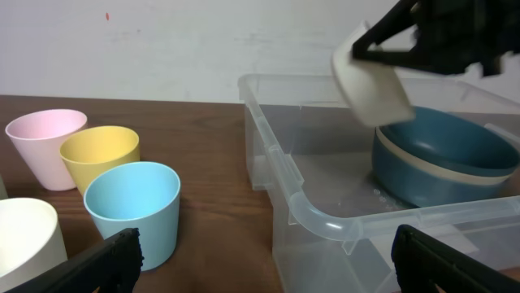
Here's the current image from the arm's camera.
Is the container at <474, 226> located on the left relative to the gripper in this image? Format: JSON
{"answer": false}
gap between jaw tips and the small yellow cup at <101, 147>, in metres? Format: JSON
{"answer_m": 0.292}
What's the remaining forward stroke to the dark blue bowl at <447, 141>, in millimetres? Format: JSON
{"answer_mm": 305}
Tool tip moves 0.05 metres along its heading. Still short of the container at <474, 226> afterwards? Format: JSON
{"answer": true}
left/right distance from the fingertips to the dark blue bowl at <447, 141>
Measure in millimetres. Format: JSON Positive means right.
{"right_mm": 293}
